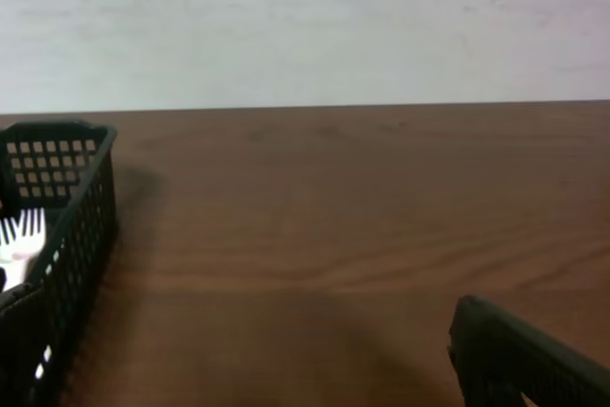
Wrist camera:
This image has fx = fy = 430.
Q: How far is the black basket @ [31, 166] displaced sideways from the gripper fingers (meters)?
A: Left 0.204 meters.
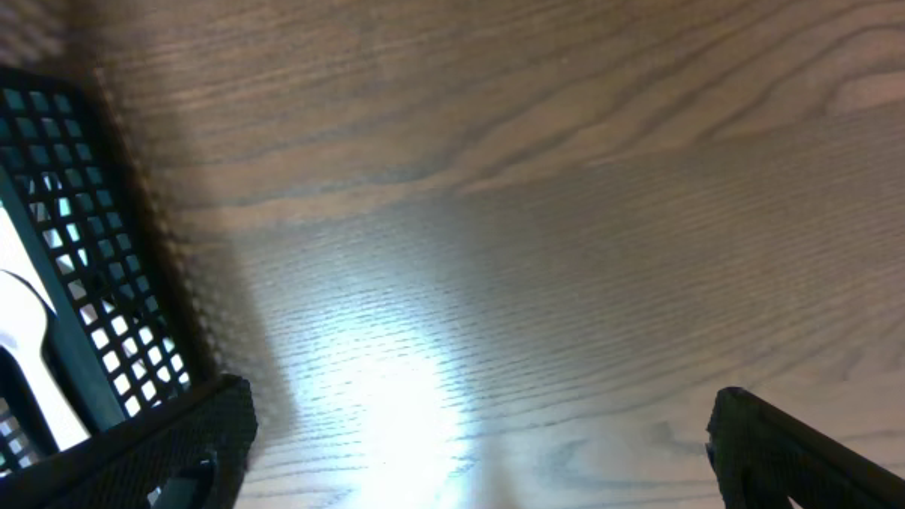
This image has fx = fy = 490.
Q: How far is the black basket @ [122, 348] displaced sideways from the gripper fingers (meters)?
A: Left 0.179 meters.
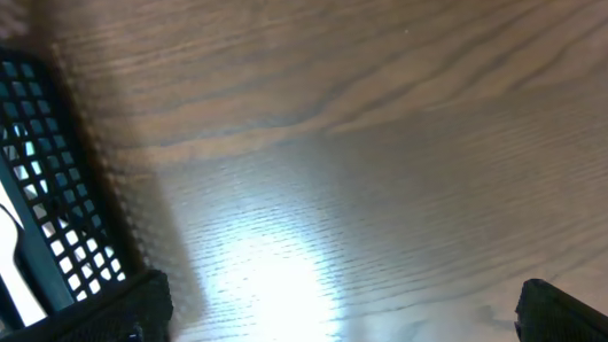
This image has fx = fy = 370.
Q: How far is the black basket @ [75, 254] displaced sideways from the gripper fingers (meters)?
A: Left 0.180 meters.
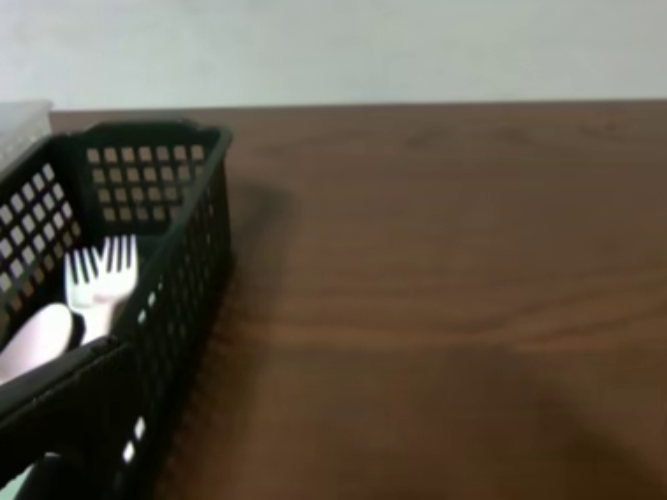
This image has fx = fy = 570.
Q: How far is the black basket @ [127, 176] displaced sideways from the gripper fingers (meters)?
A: Left 0.194 meters.
